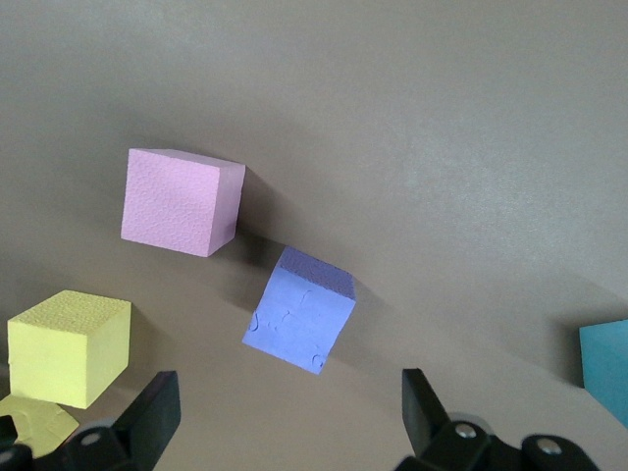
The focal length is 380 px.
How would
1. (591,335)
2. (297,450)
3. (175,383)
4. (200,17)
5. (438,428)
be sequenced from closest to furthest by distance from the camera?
(438,428)
(175,383)
(200,17)
(591,335)
(297,450)

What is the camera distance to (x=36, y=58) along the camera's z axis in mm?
287

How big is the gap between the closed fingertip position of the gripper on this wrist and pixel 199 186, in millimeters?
132

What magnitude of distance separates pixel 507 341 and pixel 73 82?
1.325 feet

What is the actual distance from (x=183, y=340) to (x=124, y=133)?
179 mm

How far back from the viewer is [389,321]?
1.038 ft

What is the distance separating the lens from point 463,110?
276 millimetres

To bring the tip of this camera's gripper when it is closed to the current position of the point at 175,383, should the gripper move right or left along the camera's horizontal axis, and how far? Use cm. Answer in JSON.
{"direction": "left", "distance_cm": 4.3}

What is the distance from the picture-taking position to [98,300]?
31.9cm

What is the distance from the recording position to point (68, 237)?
31.7 cm

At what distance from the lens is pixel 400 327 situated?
31.7 centimetres

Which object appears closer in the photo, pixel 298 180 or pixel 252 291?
pixel 298 180

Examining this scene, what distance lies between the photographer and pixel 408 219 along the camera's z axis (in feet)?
0.97

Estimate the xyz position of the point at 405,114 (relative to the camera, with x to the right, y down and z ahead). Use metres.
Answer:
(0.066, -0.091, 0.279)

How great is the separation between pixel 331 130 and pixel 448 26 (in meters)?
0.11

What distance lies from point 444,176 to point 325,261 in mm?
114

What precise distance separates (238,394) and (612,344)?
0.30 metres

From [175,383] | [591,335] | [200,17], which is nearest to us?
[175,383]

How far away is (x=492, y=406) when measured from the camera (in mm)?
328

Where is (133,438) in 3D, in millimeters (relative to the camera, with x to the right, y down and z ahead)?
(-55, 60, 113)

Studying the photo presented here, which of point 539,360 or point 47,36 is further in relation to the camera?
point 539,360

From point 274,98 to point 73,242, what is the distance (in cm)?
20.8

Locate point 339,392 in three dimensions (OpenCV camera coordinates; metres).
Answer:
(0.020, 0.138, 0.334)

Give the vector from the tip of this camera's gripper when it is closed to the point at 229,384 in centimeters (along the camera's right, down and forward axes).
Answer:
(-6.7, 7.2, 17.5)

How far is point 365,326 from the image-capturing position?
0.32 metres

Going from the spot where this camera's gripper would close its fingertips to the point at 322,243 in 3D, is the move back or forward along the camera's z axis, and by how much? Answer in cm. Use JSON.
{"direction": "forward", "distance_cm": 14.1}

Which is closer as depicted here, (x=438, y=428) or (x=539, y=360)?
(x=438, y=428)
